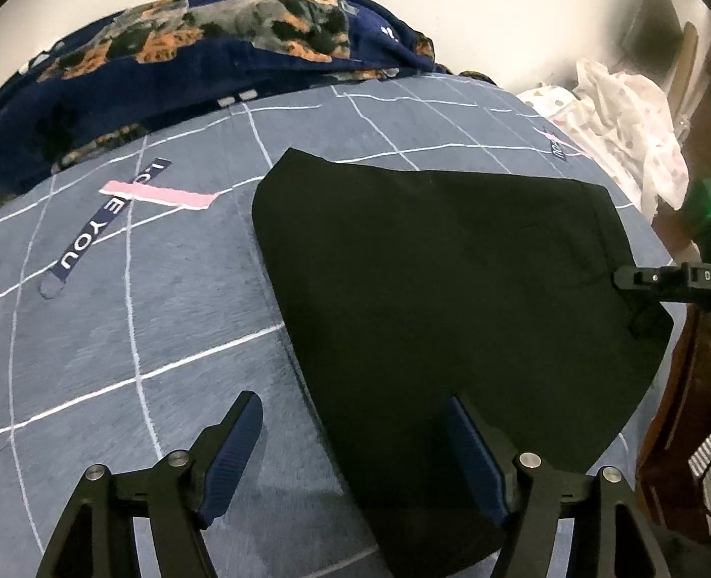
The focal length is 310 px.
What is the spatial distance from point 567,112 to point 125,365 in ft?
3.544

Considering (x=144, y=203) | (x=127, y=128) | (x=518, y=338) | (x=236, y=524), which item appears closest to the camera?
(x=236, y=524)

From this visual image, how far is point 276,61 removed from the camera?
29.1cm

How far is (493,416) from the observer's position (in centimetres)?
12.8

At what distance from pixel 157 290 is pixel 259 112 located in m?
0.235

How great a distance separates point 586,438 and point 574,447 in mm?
12

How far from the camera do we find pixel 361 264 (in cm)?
16.6

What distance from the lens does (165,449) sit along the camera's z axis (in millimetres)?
119

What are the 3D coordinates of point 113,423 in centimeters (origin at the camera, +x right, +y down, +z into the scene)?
(-13.2, 6.9, 11.9)

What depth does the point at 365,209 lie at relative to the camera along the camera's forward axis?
188 millimetres

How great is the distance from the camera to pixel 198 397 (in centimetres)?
13.8

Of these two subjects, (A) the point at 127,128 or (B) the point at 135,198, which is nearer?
(B) the point at 135,198

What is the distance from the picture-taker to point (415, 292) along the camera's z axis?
15.9 cm

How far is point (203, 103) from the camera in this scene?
0.926 ft

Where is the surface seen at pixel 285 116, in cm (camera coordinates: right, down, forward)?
(-7.4, -18.8, 29.5)

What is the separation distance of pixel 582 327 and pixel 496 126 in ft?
1.168

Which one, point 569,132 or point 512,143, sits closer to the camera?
point 512,143

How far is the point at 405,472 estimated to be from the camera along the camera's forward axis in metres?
0.118

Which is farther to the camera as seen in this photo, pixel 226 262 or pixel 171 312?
pixel 226 262

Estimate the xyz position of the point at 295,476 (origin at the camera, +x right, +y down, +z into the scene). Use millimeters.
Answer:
(-28, 87, 125)

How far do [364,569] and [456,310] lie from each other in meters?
0.138

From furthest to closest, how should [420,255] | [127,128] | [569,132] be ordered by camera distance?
[569,132] → [127,128] → [420,255]
